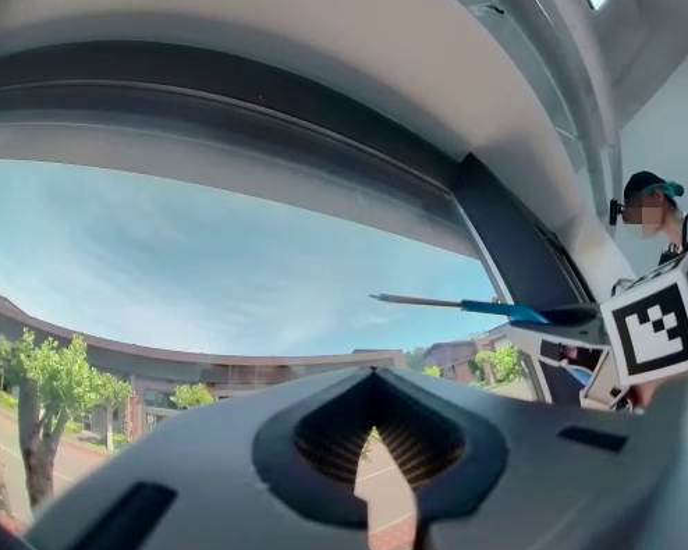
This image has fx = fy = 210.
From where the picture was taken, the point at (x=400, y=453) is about 0.083 metres away.
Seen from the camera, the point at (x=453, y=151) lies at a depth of 0.470 metres.
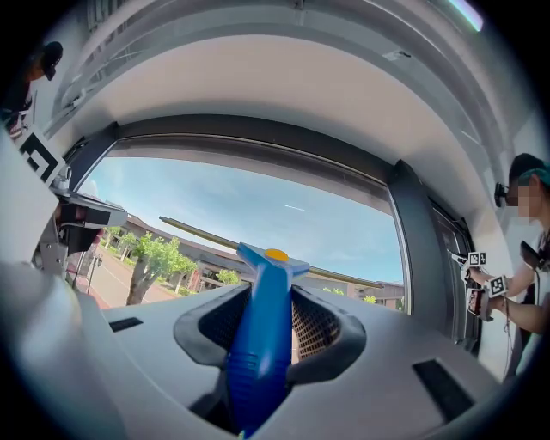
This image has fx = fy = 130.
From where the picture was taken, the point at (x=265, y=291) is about 0.083 metres away.
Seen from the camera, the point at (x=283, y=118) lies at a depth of 0.394 metres.
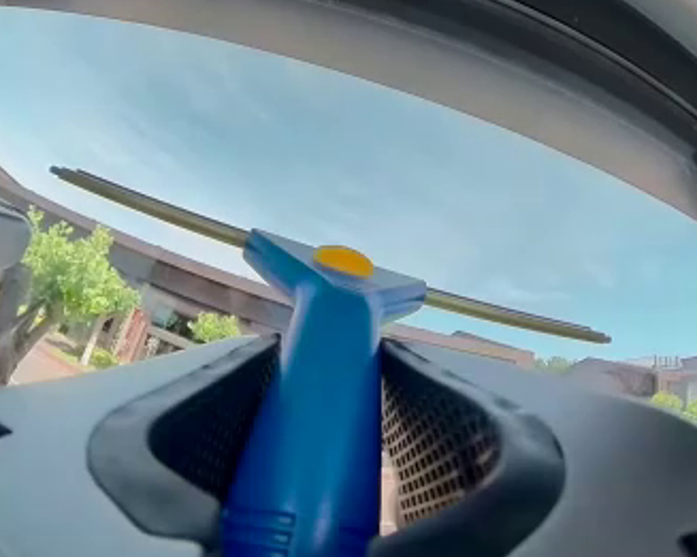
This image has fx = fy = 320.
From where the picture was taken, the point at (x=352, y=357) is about 0.097 metres away.
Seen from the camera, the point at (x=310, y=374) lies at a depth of 0.092 metres.
